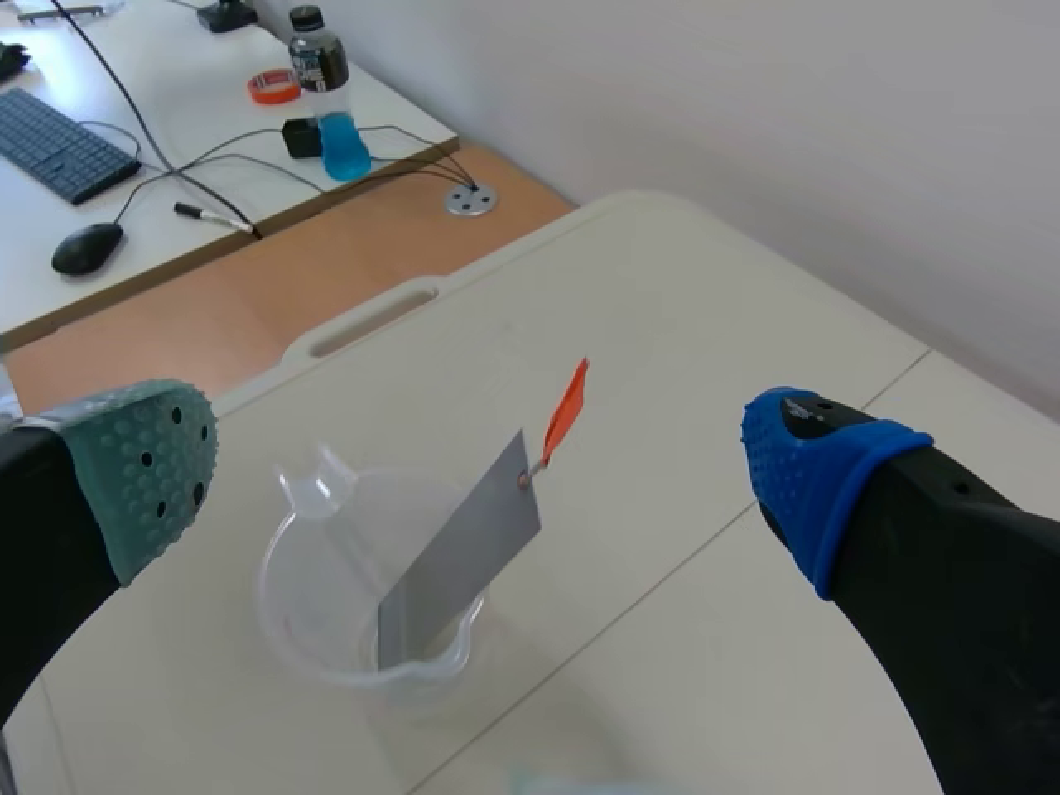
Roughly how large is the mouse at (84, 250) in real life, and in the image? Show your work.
True size ≈ 9.0 cm
Edges: (63, 272), (111, 224)
Size in the image = √((111 - 63)² + (272 - 224)²) = 68 px
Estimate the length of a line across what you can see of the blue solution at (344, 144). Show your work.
True size ≈ 6.2 cm
Edges: (322, 156), (360, 137)
Size in the image = √((360 - 322)² + (156 - 137)²) = 42 px
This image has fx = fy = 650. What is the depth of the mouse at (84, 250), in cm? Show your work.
Distance from the camera = focal length × true size / size in the image = 650 × 9.0 / 68 = 86.0 cm
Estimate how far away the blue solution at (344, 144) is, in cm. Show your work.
Distance from the camera = focal length × true size / size in the image = 650 × 6.2 / 42 = 96.0 cm
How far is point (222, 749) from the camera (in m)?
0.30
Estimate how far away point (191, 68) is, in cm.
117.9
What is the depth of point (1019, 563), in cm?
6.3
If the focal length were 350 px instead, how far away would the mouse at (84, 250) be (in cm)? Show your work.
Distance from the camera = focal length × true size / size in the image = 350 × 9.0 / 68 = 46.3 cm
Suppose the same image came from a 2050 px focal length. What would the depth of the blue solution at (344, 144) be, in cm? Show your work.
Distance from the camera = focal length × true size / size in the image = 2050 × 6.2 / 42 = 302.6 cm
